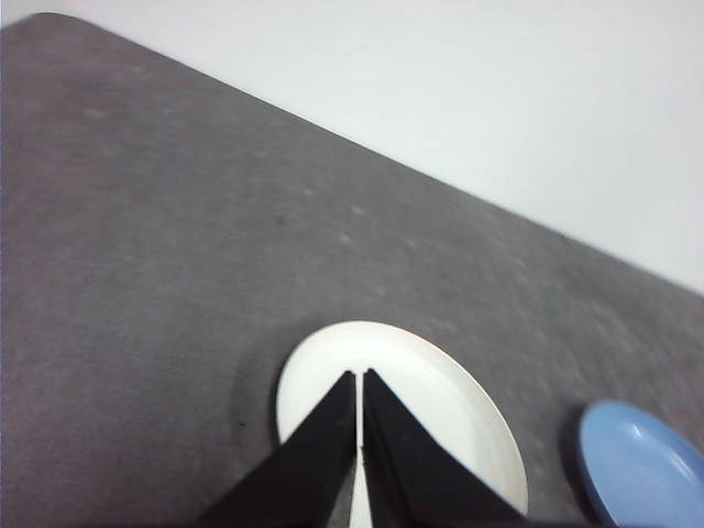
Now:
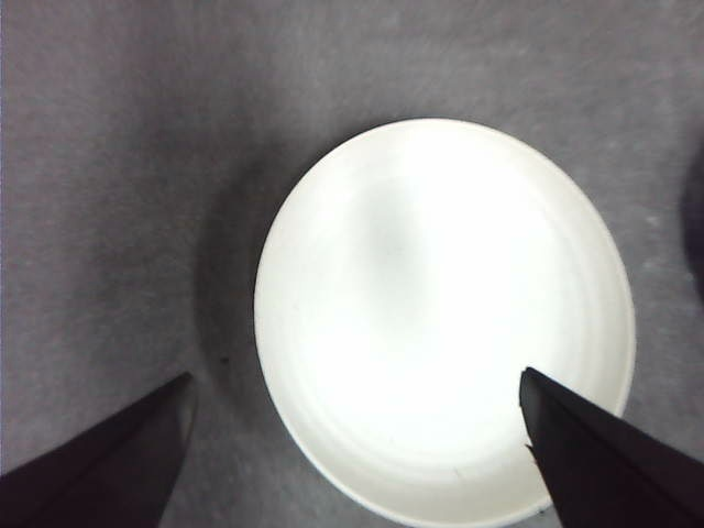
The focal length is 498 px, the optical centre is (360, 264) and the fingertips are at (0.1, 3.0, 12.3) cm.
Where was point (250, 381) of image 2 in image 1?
[254, 443]
